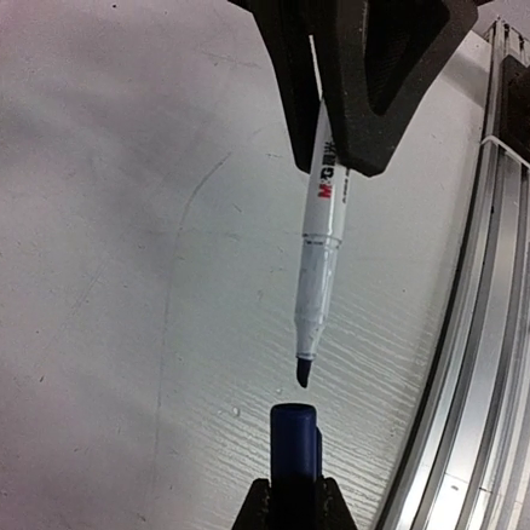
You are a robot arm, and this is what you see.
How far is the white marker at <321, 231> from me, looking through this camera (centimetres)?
9.6 cm
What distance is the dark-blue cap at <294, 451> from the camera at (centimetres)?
8.9 cm
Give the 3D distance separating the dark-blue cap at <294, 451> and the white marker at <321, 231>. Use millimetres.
51 mm
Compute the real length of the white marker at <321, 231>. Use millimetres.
60 mm
